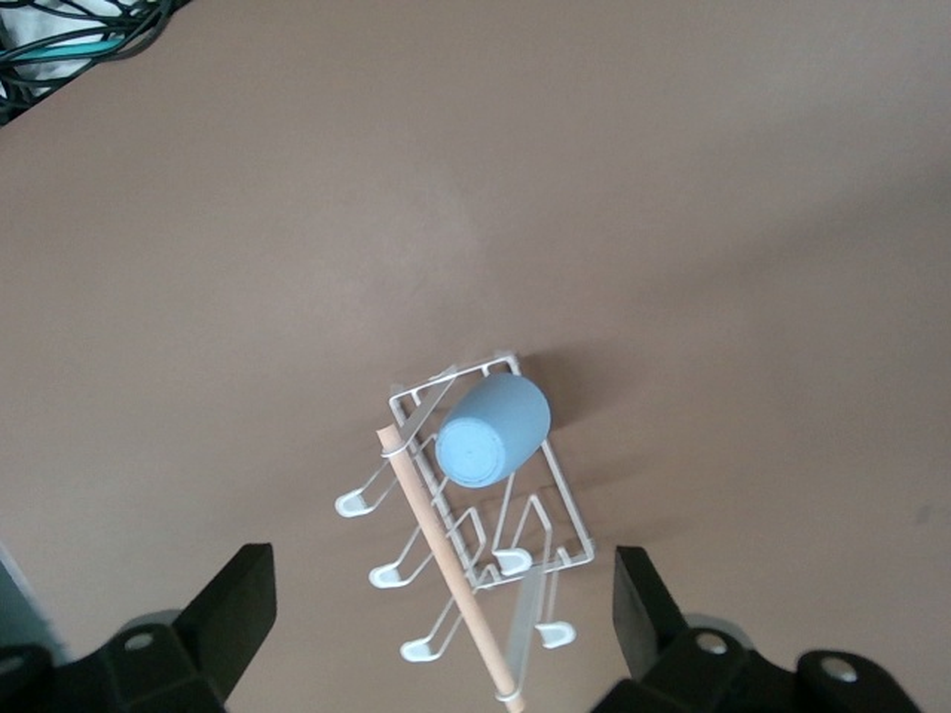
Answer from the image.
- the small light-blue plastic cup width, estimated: 0.066m
